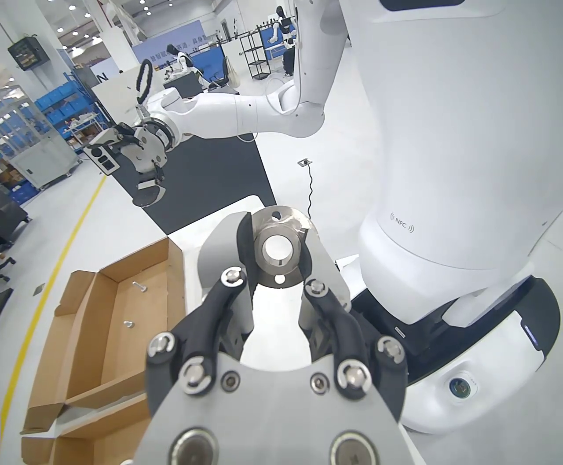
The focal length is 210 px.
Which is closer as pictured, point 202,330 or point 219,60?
point 202,330

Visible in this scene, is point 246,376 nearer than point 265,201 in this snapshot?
Yes

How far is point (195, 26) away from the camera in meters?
4.905

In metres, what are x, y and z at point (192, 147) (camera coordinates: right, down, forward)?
(-0.418, -0.446, 1.060)

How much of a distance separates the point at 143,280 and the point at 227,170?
2.676 feet

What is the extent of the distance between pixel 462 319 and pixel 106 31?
7.813m

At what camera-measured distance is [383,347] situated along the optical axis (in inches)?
2.79

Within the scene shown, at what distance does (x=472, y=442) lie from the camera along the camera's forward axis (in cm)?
61.7

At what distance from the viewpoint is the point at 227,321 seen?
3.29 inches

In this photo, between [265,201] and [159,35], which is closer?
[265,201]

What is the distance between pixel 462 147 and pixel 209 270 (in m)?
0.216

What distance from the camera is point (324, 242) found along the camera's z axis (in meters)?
1.418

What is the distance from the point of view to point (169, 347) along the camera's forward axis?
6.9 cm

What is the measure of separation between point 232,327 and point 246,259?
0.036 meters

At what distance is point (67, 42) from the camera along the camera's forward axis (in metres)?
4.504

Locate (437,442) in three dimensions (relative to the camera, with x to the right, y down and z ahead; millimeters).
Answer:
(569, 722, 648)

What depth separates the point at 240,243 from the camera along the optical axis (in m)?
0.111

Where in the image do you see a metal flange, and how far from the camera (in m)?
(277, 227), 0.128 m
